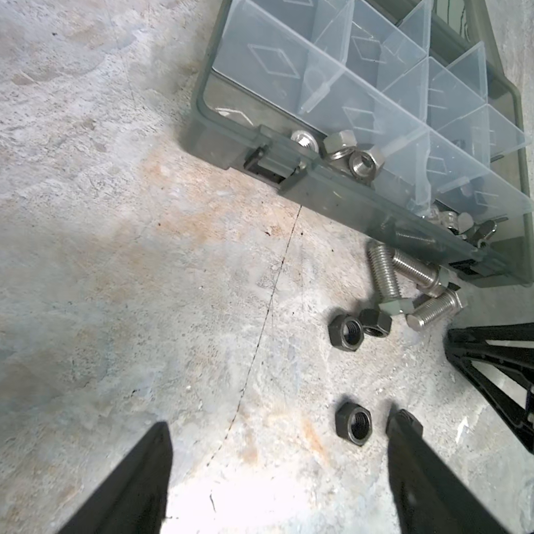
Operator: Scanning the image from right to left, would you reach the silver screw @ column 440, row 306 before or after the gripper? Format: JSON
Robot: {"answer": "before"}
Operator: If I widen the canvas only on the side opposite where the silver screw @ column 440, row 306 lies relative to the gripper, do I extend the left or right edge? Format: JSON
Robot: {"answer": "left"}
